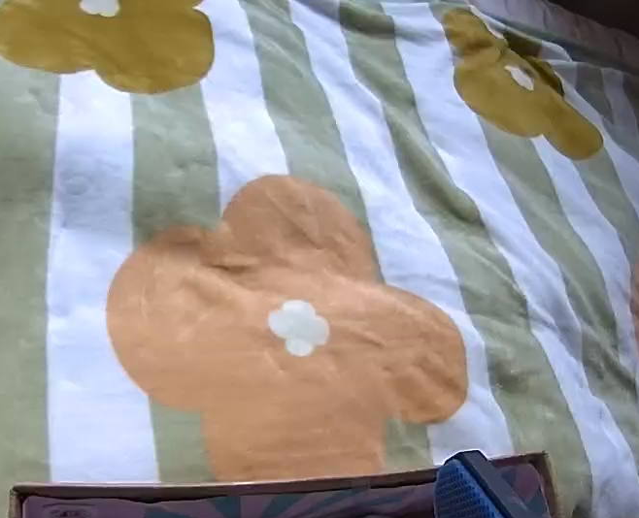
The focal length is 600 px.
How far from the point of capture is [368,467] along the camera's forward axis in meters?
0.414

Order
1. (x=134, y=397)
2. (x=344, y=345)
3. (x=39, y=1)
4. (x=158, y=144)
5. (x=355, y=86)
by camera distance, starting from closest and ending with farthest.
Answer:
(x=134, y=397), (x=344, y=345), (x=158, y=144), (x=39, y=1), (x=355, y=86)

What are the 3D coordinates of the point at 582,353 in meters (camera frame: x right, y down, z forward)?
(0.265, 0.089, 0.551)

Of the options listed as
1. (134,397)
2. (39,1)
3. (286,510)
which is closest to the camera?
(286,510)

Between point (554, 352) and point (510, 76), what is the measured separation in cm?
42.3

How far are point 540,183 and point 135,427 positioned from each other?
53.0 centimetres

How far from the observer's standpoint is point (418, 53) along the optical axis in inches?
29.45

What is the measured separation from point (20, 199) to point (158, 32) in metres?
0.260

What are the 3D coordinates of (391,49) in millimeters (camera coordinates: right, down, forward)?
(102, -268, 742)

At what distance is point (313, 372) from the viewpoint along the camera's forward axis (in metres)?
0.433

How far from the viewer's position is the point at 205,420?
38.4cm

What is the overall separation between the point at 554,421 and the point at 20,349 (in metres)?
0.423

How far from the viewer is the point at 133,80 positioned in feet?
1.786

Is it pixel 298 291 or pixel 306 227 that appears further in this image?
pixel 306 227

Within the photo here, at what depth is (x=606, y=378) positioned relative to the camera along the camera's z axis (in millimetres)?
550

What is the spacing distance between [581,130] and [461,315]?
422mm

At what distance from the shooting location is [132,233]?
0.460m

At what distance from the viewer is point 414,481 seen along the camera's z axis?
0.321 metres

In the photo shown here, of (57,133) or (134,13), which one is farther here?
(134,13)

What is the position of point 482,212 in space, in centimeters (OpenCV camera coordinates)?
(17.1, -4.8, 60.8)

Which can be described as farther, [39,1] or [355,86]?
[355,86]

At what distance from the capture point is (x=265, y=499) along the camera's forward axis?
0.964ft

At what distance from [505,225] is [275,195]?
0.826 feet
